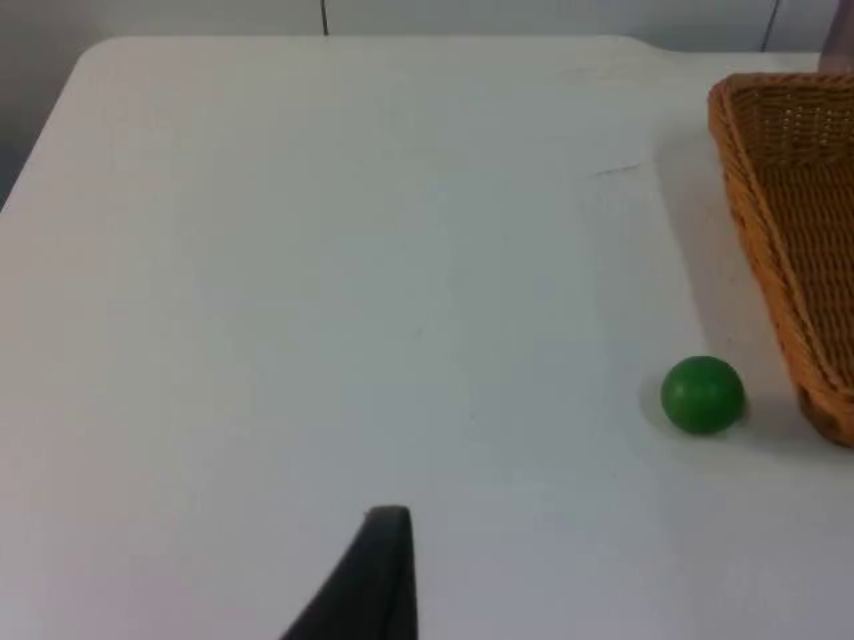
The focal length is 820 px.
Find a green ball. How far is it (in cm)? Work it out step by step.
Location: (702, 396)
Edge pixels: (669, 418), (737, 372)
Span in pixels = √((737 − 669)² + (418 − 372)²) = 82 px
True span ≈ 4.4 cm
Depth = focal length × true span ÷ span in pixels = 820 × 4.4 ÷ 82 = 44.0 cm
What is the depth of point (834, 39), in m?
0.696
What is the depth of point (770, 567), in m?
0.414
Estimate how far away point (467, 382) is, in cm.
49.0
